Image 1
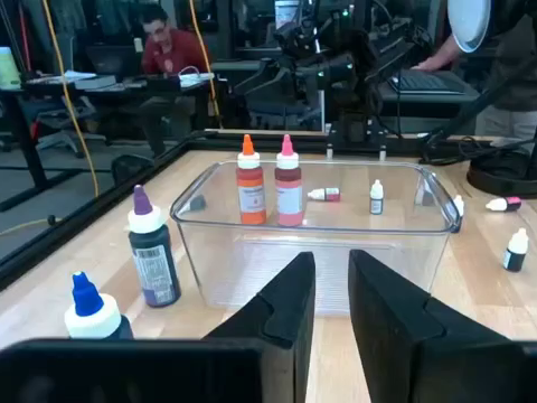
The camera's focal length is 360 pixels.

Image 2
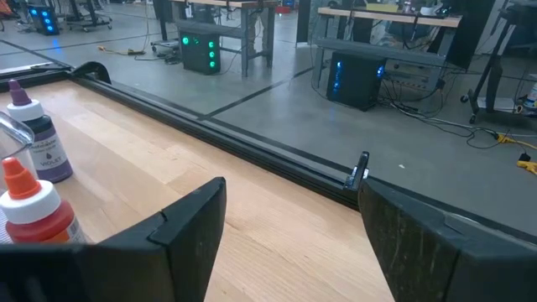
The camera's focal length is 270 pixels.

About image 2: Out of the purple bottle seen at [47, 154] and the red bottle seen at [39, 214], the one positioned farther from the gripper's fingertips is the purple bottle.
